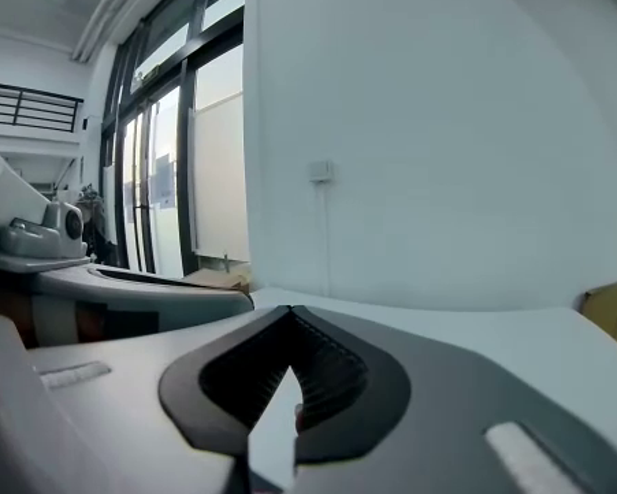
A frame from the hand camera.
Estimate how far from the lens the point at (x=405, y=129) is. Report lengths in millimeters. about 607 millimeters
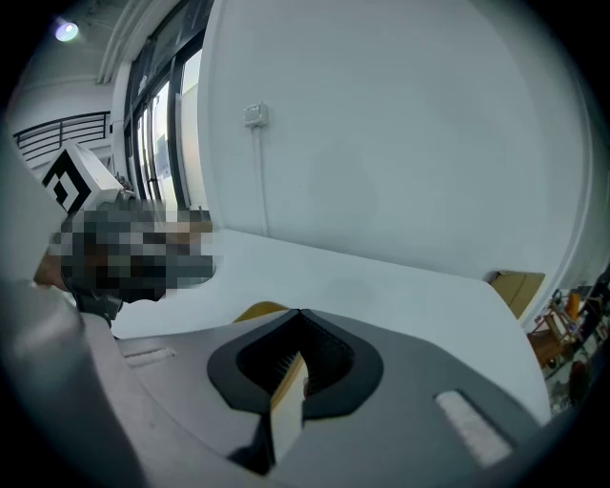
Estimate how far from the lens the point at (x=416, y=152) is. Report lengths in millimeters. about 328 millimeters
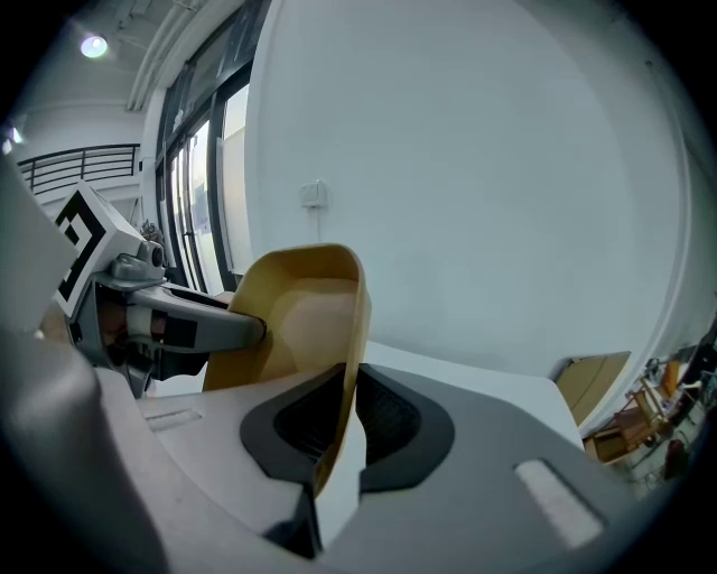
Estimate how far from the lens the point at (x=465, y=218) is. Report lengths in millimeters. about 409 millimeters
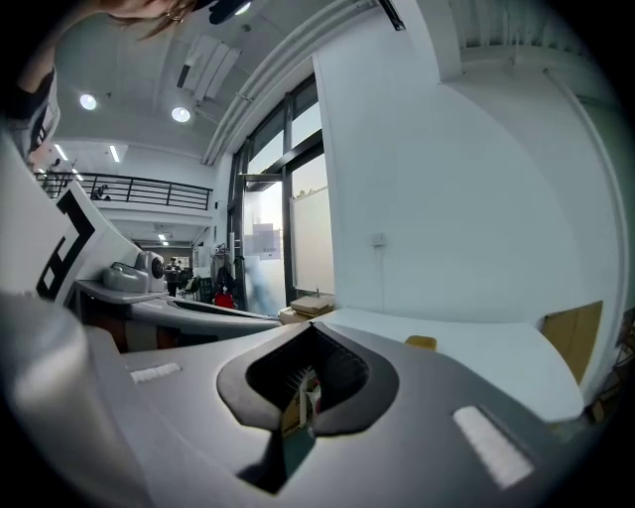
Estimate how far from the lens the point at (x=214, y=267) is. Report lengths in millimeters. about 2887 millimeters
